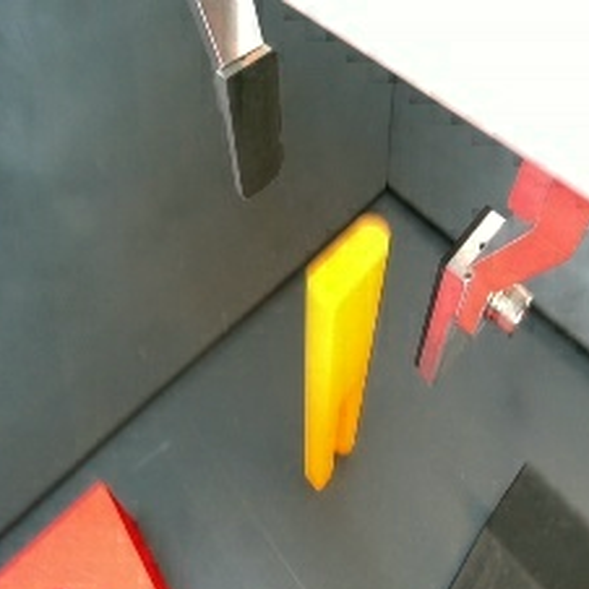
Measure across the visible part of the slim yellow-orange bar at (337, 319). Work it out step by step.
Physical size ≈ 19.8 cm
Opposite edges: (311, 482), (354, 222)
Size in the image = √((354 - 311)² + (482 - 222)²) = 264 px
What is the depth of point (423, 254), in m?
0.37
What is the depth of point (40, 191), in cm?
25.0
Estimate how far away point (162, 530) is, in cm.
25.8
